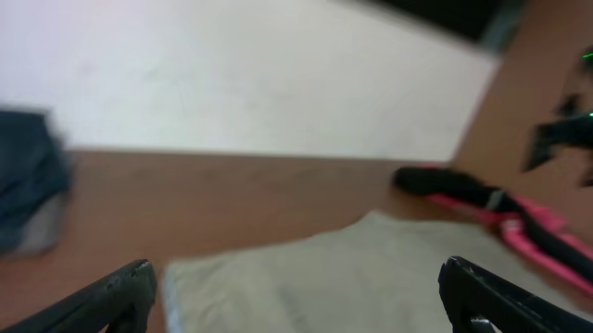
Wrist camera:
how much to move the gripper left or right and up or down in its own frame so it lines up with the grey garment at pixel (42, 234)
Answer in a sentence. To center the grey garment at pixel (42, 234) on the tool axis, the gripper moves 26.8 centimetres to the left and 12.9 centimetres down.
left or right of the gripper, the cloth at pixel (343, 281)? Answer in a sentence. To grasp the cloth at pixel (343, 281), the jaws have to slide right.
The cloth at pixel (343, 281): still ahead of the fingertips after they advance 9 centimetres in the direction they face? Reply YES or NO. YES
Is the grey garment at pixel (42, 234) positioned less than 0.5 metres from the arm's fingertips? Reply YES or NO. YES
